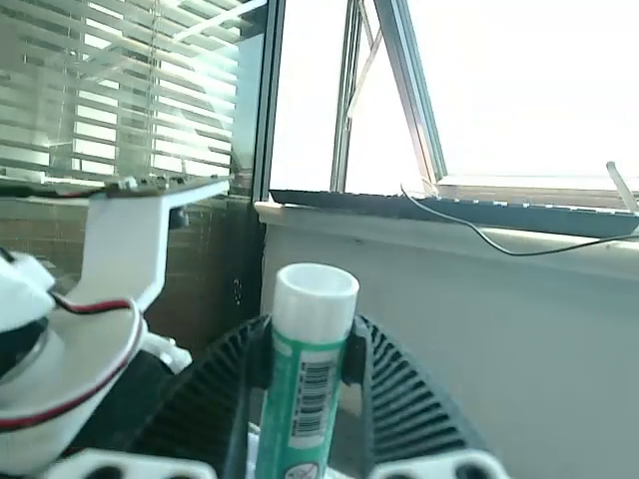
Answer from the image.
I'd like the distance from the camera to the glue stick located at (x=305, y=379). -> Around 11.7 centimeters
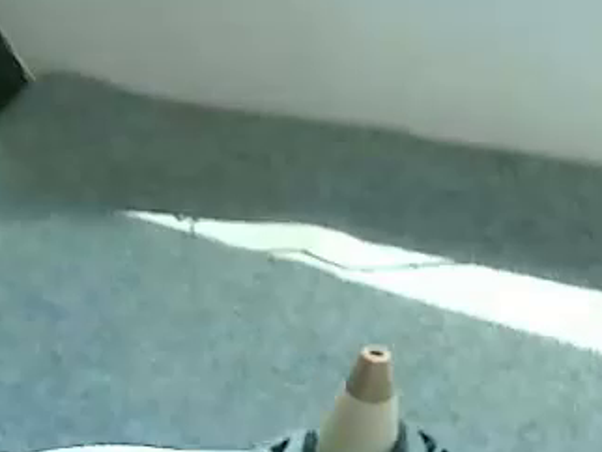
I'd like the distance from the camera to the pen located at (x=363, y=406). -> Around 12.6 centimeters
